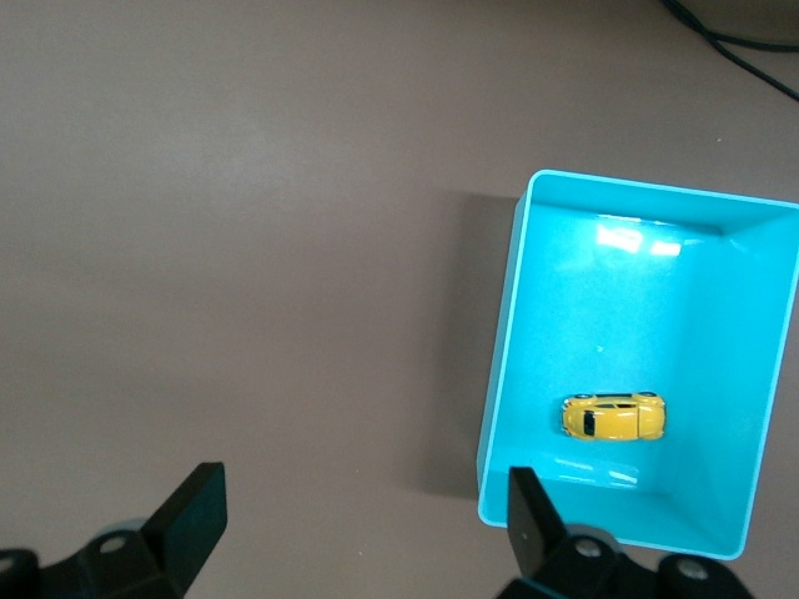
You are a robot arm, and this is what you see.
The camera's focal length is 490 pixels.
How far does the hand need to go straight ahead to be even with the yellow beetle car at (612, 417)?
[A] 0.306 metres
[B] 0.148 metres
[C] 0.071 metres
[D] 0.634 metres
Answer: A
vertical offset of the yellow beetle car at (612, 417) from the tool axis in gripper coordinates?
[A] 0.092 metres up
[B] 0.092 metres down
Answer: B
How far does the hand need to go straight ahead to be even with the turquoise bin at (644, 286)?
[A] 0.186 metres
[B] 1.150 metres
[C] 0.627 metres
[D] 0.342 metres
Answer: D
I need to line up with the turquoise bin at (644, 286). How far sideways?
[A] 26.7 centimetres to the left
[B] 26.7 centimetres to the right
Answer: B
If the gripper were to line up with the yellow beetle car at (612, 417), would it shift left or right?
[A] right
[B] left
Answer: A
